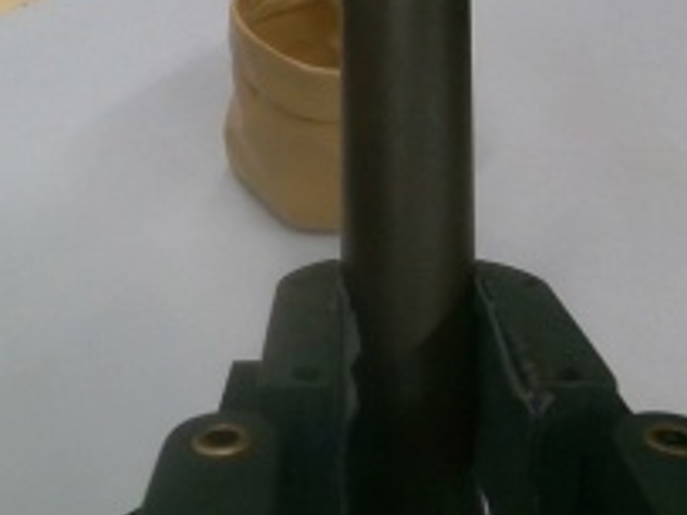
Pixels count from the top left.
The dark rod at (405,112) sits 0.083m from the camera.
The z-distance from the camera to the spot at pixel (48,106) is 0.310m.
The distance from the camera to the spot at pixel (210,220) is 0.282m.
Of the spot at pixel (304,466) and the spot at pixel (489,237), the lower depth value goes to the spot at pixel (304,466).
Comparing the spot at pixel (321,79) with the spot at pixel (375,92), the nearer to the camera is the spot at pixel (375,92).
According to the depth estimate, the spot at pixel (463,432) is 0.089m from the camera.
